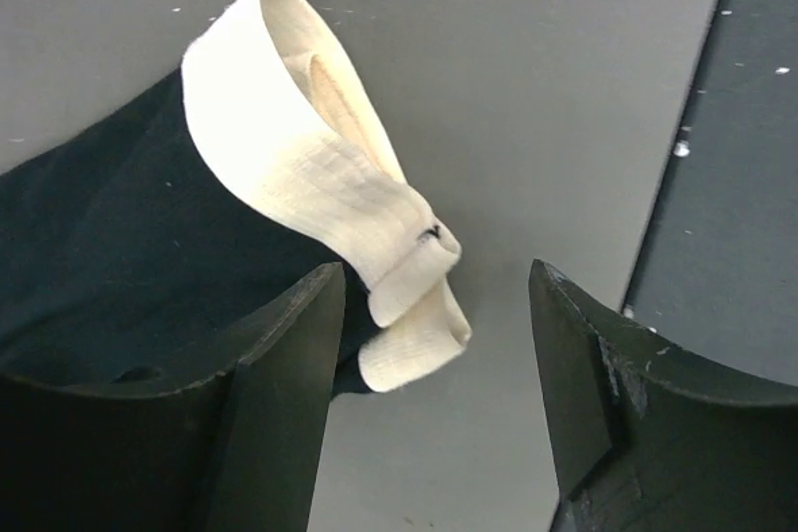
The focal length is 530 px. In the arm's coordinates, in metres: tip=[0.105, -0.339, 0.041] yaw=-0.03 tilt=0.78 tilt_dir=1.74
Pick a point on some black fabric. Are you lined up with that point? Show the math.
Black fabric: pixel (128, 255)
Going straight down, the gripper lands at: (438, 272)
Error right in the image ≈ -0.115 m
Error up in the image ≈ -0.001 m
Image right, in the arm's axes = (cos(yaw), sin(yaw)) = (cos(-0.03), sin(-0.03)) = (1.000, -0.030)
Image up, in the arm's axes = (-sin(yaw), cos(yaw)) = (0.030, 1.000)
Move = error right × image right + error up × image up = -0.115 × (1.000, -0.030) + (-0.001) × (0.030, 1.000) = (-0.115, 0.002) m
New position = tip + move = (0.105, -0.339) + (-0.115, 0.002) = (-0.010, -0.337) m
Length of the move = √((-0.115)² + 0.002²) = 0.115 m
Lined up (within 0.02 m)? 0.115 ≥ 0.02, so no
